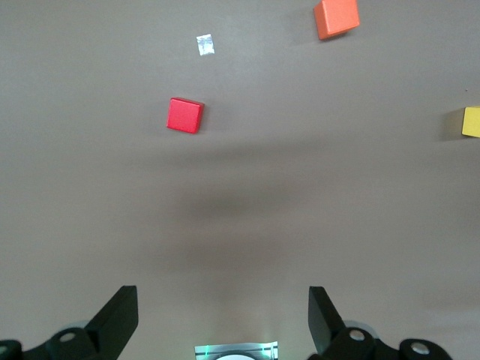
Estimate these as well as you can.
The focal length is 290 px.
> What is the distance between the camera and the red block at (185, 112)? Answer in a sentence.
The distance from the camera to the red block at (185, 112) is 0.469m.
> Need the vertical delta between the gripper's pointing axis and the red block at (185, 112) in end-effector coordinates. Answer in a sentence.
According to the wrist camera, the red block at (185, 112) sits relative to the claw's center line at 0.150m up.
> need to line the fingers up with the red block at (185, 112), which way, left or right? Answer in a sentence.
To center on the red block at (185, 112), the arm must translate left.
